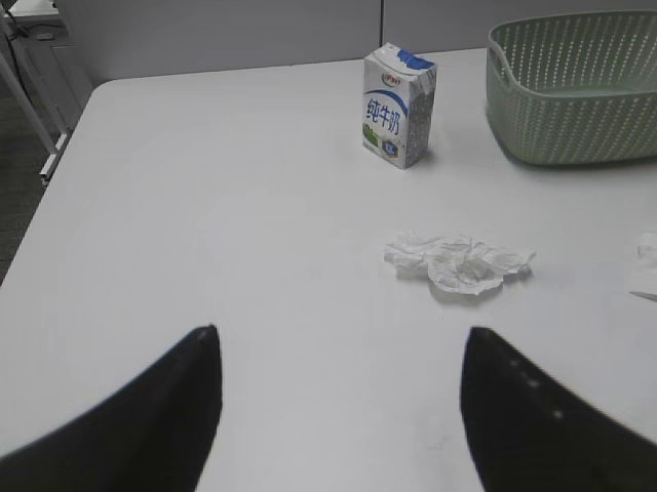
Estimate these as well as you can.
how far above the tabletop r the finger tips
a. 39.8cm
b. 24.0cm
b. 24.0cm

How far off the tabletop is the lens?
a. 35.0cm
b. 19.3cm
a. 35.0cm

